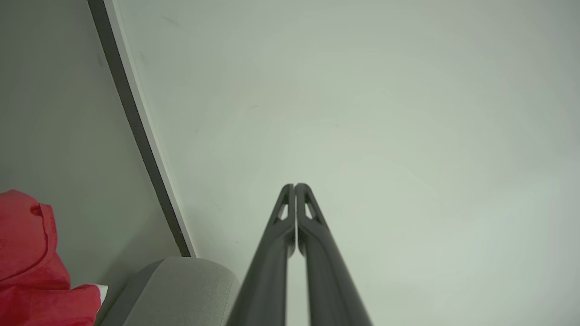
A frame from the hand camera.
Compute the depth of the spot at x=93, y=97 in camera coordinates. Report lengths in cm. around 52.6 cm
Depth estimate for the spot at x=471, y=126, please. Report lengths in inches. around 24.3 in
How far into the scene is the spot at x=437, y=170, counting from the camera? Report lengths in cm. around 69.7 cm
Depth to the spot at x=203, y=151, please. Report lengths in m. around 0.693 m
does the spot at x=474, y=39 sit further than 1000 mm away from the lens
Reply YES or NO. NO
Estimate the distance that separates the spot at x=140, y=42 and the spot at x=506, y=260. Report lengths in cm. around 153.5 cm
